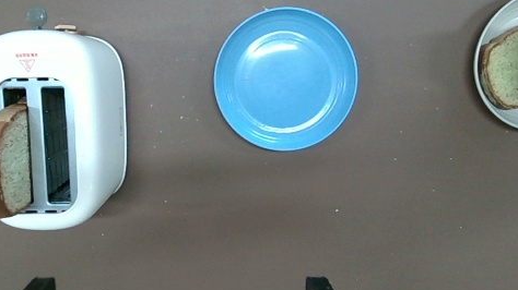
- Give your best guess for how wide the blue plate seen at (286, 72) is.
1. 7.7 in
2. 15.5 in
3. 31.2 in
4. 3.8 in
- 1
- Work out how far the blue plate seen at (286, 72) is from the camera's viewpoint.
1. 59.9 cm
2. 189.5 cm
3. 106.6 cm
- 1
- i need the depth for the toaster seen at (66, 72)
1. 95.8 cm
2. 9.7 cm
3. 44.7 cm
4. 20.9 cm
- 3
